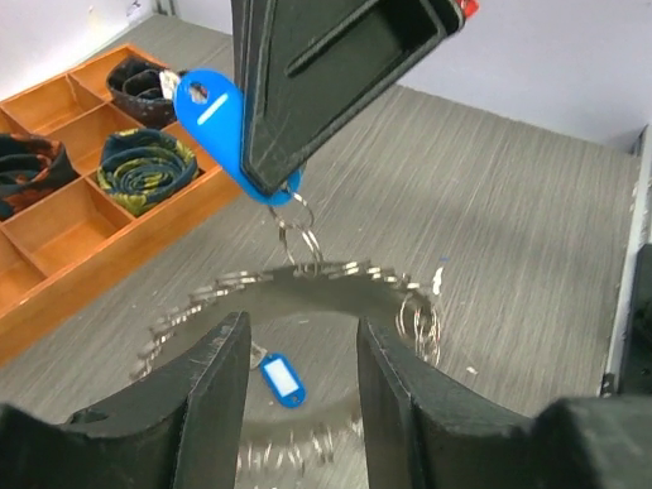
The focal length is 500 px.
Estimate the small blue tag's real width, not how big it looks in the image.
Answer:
about 2.5 centimeters
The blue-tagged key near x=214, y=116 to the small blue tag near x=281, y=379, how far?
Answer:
about 27.6 centimeters
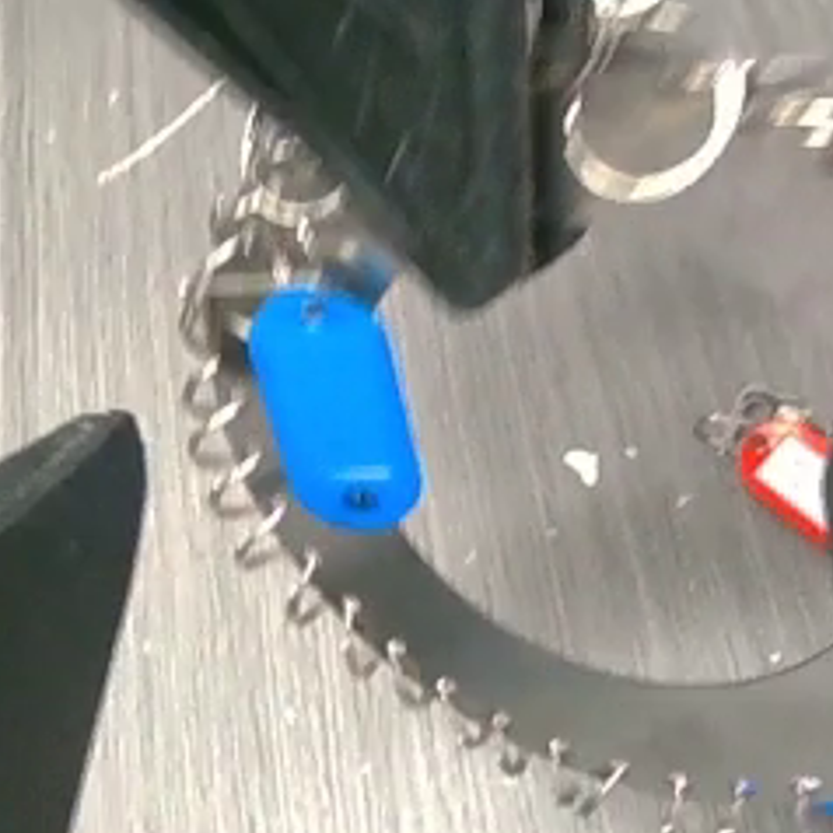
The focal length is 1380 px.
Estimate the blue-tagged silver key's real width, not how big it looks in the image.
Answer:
about 2.1 centimeters
